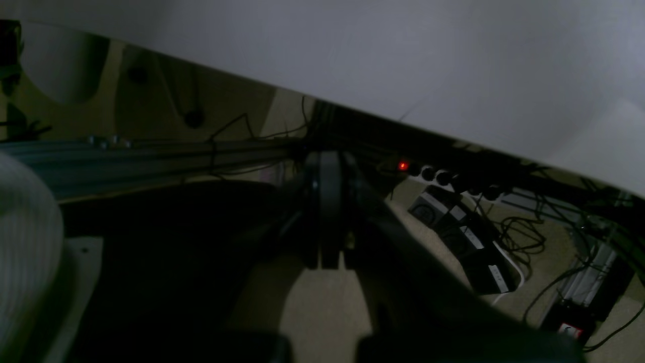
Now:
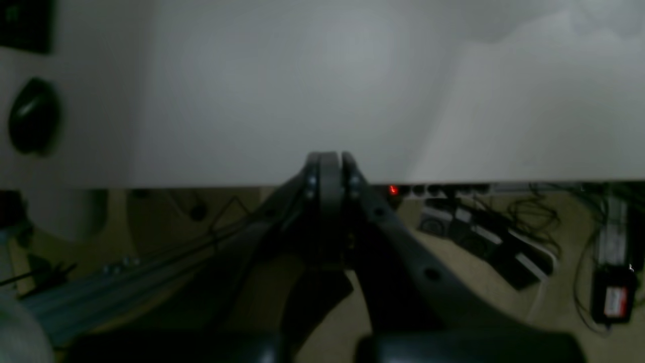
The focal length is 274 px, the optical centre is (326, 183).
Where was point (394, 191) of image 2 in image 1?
[403, 167]
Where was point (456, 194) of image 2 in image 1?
[463, 192]
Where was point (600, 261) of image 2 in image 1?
[566, 296]
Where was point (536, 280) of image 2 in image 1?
[497, 291]
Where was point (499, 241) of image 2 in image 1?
[480, 247]
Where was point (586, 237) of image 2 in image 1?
[562, 271]
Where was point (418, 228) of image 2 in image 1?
[409, 210]
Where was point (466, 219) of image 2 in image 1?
[459, 217]
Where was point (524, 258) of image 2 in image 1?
[496, 269]
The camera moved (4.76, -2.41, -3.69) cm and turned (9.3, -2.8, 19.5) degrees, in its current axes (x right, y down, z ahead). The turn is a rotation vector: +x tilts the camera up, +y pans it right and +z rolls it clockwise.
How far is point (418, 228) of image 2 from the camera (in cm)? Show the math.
In image 1: (409, 210)
Lens distortion: small
With the camera's turn undone = (409, 210) rotated by (-9.3, 2.8, -19.5) degrees = (438, 223)
Parallax in x = 438 − 418 = 20 px
Pixels from centre = 438 − 326 = 112 px
Depth = (focal length × move right − pixels from centre × move ahead) ÷ parallax = (274 × 4.76 − 112 × (-3.69)) ÷ 20 = (1304.24 − (-413.28)) ÷ 20 = 1717.52 ÷ 20 = 85.9 cm
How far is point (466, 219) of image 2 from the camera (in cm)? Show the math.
In image 1: (459, 217)
Lens distortion: small
With the camera's turn undone = (459, 217) rotated by (-9.3, 2.8, -19.5) degrees = (490, 212)
Parallax in x = 490 − 466 = 24 px
Pixels from centre = 490 − 326 = 164 px
Depth = (focal length × move right − pixels from centre × move ahead) ÷ parallax = (274 × 4.76 − 164 × (-3.69)) ÷ 24 = (1304.24 − (-605.16)) ÷ 24 = 1909.4 ÷ 24 = 79.6 cm
